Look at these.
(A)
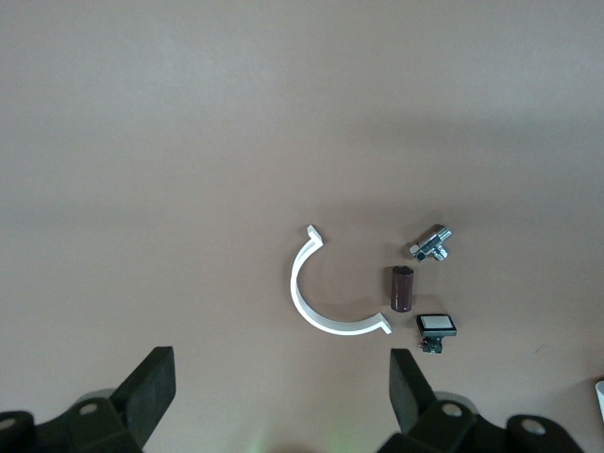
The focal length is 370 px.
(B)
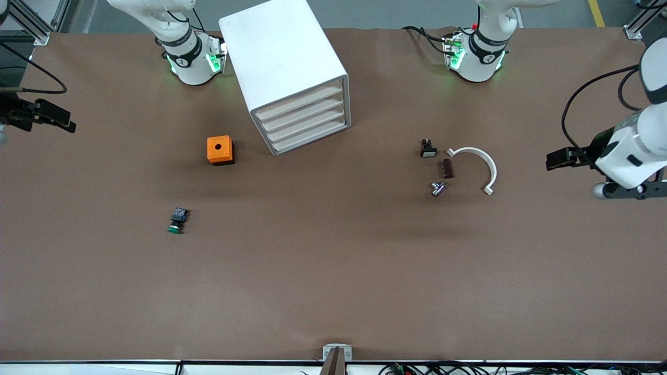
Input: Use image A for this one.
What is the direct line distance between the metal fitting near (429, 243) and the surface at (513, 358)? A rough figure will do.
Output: 26 cm.
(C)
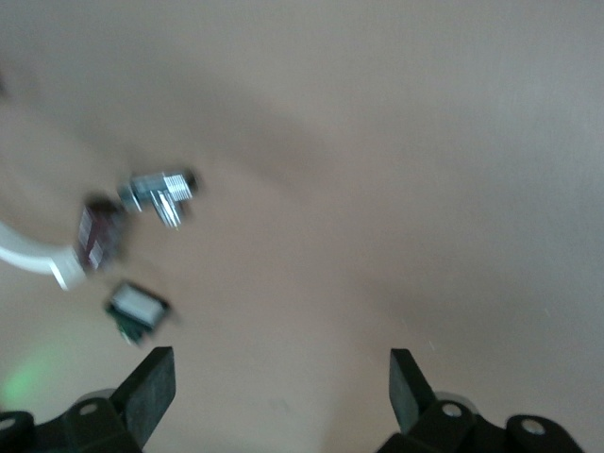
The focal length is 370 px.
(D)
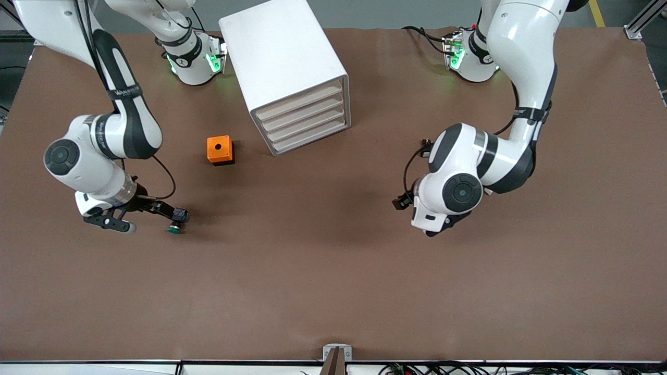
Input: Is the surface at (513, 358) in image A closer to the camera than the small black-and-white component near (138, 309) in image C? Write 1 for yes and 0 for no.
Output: 0
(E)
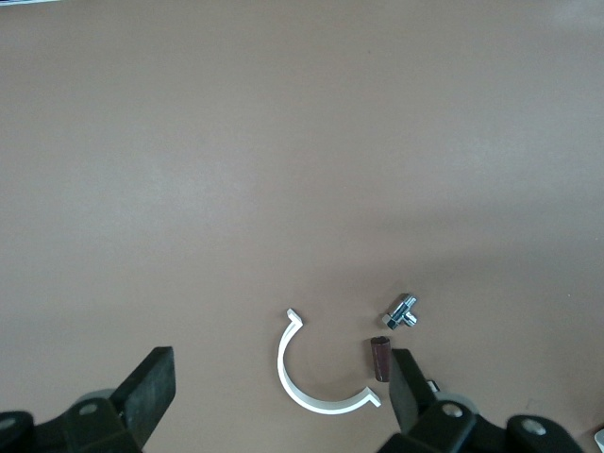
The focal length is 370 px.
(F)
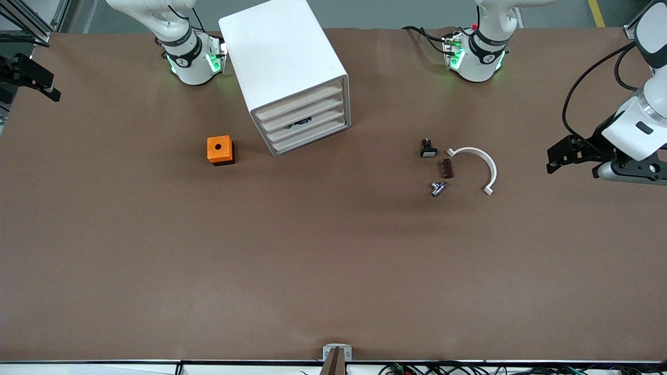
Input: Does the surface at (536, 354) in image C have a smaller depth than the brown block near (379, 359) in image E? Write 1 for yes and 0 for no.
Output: 1
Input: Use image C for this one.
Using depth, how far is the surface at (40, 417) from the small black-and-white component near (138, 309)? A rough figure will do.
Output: 31 cm.
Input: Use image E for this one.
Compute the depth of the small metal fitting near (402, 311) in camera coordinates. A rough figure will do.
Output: 55 cm.
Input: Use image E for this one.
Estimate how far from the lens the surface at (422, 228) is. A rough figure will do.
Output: 56 cm.
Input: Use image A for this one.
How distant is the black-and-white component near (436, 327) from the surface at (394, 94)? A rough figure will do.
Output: 33 cm.
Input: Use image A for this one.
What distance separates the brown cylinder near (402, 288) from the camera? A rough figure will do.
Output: 51 cm.
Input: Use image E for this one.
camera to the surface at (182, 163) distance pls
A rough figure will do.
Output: 54 cm.
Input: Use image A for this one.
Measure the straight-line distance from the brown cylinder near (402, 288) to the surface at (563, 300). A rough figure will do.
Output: 25 cm.
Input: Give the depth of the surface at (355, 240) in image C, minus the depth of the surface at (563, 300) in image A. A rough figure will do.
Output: -25 cm.
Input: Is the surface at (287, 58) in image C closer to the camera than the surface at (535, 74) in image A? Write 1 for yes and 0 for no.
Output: 1
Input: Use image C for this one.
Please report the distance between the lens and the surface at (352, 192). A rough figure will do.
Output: 27 cm.
